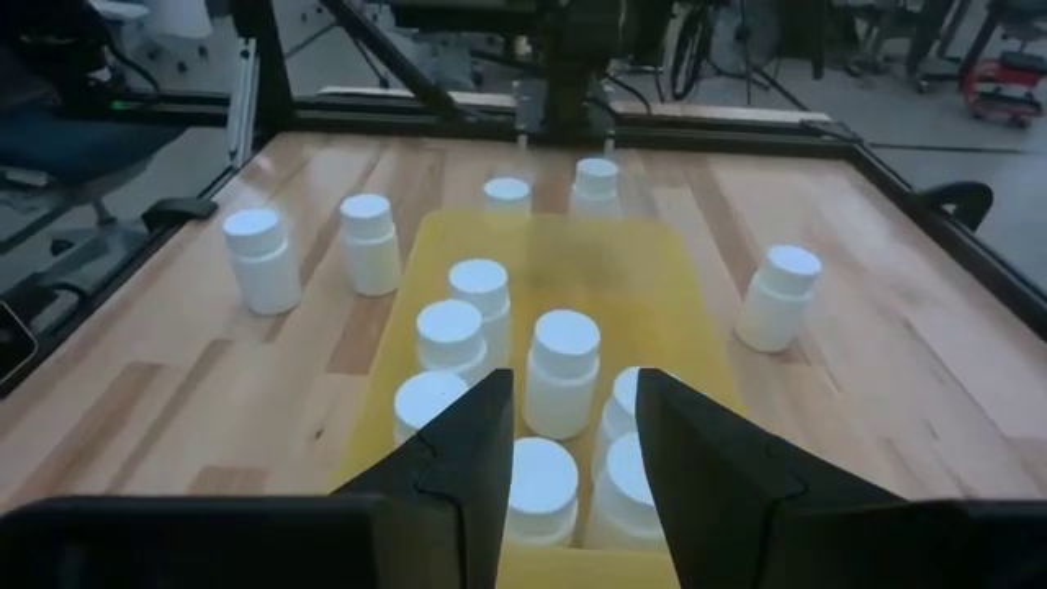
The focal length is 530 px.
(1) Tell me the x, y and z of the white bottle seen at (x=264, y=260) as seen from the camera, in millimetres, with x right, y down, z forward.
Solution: (-181, -25, 366)
